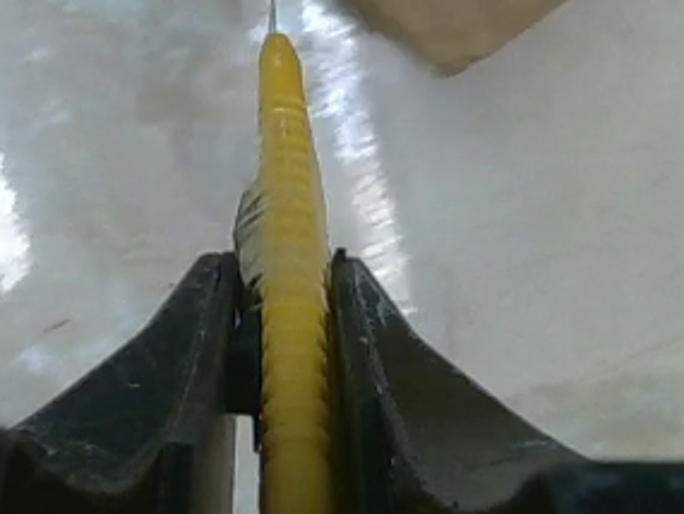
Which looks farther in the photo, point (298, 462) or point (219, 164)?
point (219, 164)

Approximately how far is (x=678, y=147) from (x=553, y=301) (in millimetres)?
54

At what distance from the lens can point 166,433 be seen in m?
0.081

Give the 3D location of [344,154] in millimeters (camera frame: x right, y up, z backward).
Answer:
(0, 27, -246)

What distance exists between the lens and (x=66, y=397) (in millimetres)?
91

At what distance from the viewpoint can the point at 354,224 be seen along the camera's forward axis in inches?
9.96

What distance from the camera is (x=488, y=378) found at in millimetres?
275

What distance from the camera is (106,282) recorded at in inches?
9.73

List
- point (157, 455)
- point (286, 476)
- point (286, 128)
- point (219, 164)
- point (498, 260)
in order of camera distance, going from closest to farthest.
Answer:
point (157, 455) < point (286, 476) < point (286, 128) < point (219, 164) < point (498, 260)

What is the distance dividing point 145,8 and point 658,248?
0.155 meters

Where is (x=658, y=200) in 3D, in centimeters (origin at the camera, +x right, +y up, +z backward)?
(8.7, 1.6, -26.5)

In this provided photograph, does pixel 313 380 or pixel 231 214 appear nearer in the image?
pixel 313 380

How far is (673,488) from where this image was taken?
35 millimetres

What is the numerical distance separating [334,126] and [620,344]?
10.6 centimetres

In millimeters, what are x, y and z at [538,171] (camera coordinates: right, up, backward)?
(53, 23, -256)

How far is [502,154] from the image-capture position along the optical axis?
25.3cm

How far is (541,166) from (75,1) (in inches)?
5.07

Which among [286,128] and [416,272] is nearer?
[286,128]

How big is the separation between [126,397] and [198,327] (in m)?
0.022

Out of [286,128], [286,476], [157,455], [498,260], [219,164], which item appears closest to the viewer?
[157,455]

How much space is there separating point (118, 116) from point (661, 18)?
14.4 cm

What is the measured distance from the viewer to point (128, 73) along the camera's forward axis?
9.06 inches

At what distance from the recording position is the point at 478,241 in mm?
260
